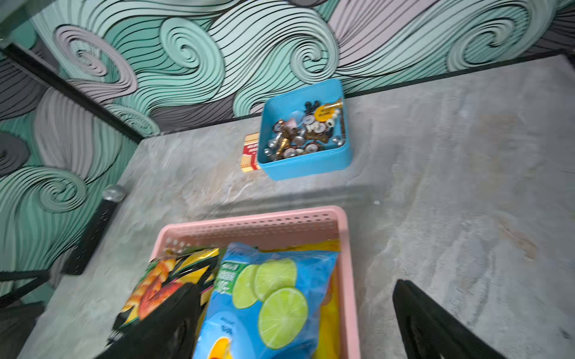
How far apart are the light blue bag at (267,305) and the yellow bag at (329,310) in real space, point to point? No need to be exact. Roughly 94mm in a straight line.
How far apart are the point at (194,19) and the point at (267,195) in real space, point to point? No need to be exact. Roughly 383mm in a straight line.
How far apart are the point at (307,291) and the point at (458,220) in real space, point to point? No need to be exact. Roughly 252mm in a straight line.
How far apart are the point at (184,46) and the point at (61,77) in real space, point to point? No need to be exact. Roughly 447mm in a straight line.
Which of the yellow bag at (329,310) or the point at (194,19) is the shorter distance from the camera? The closer one is the yellow bag at (329,310).
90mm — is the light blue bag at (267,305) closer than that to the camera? No
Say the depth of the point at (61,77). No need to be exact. The depth is 599mm.
